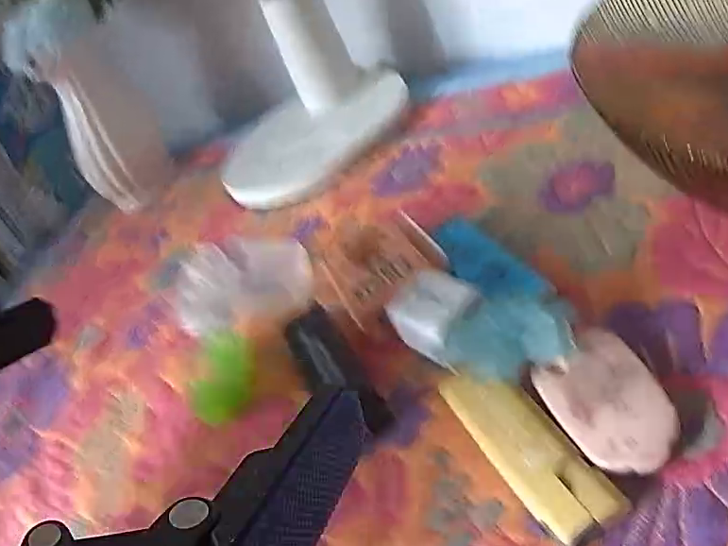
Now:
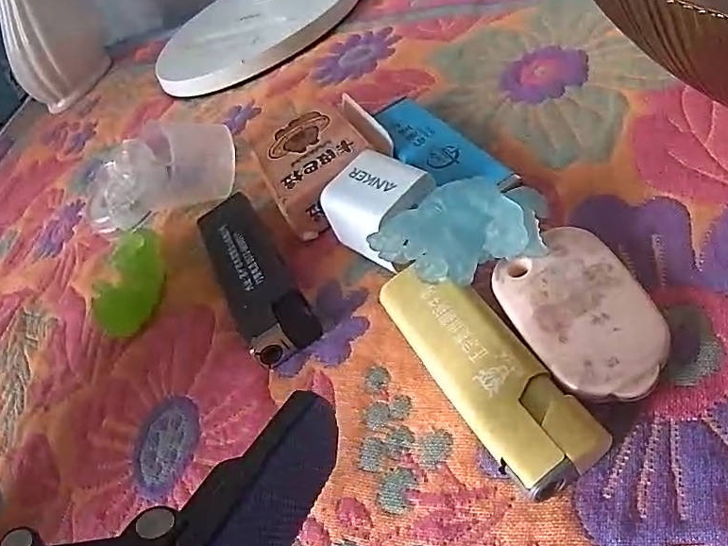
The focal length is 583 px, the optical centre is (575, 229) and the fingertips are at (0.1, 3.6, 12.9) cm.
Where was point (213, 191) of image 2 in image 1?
[291, 301]
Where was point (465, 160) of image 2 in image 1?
[510, 275]
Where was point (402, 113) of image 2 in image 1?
[454, 231]
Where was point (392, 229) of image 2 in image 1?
[450, 337]
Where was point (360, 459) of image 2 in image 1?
[429, 523]
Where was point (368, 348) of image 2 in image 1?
[434, 434]
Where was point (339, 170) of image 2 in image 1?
[402, 285]
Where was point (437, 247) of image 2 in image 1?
[488, 352]
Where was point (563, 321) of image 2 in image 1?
[591, 410]
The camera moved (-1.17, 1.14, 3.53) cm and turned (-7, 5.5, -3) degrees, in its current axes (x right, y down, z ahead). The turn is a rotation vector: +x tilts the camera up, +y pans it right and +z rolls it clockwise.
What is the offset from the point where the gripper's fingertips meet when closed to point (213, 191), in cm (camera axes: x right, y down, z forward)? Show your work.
In image 1: (291, 301)
Lens distortion: too large to triangulate
Depth by eye ≈ 21.2 cm
Right of the camera ≈ -15.4 cm
Down from the camera ≈ -1.6 cm
From the fingertips = (right, down, depth) − fingertips = (-15.4, -1.6, 21.2) − (0.1, 3.6, 12.9) = (-15.5, -5.2, 8.3) cm
If I closed now, would that point be between the fingertips? no
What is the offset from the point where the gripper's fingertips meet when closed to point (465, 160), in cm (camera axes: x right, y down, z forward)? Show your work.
In image 1: (510, 275)
Lens distortion: small
Without the rotation = (510, 275) rotated by (7, -5.5, 3) degrees = (452, 199)
Parallax in y = 199 − 160 = 39 px
Pixels from centre = 199 − 229 = -30 px
Depth = (focal length × move down − pixels from centre × move ahead) ÷ parallax = (583 × 1.14 − (-30) × 3.53) ÷ 39 = (664.62 − (-105.9)) ÷ 39 = 770.52 ÷ 39 = 19.8 cm
Right of the camera = (x − centre x) × depth ÷ focal length = (465 − 575) × 19.8 ÷ 583 = -3.7 cm
Down from the camera = (y − centre y) × depth ÷ focal length = (160 − 229) × 19.8 ÷ 583 = -2.3 cm
From the fingertips = (right, down, depth) − fingertips = (-3.7, -2.3, 19.8) − (0.1, 3.6, 12.9) = (-3.8, -5.9, 6.9) cm
If I closed now, would that point be between the fingertips? no
